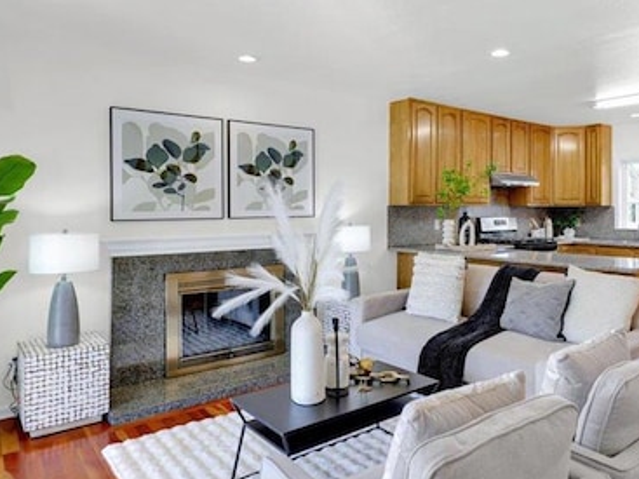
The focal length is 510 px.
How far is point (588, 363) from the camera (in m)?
1.625
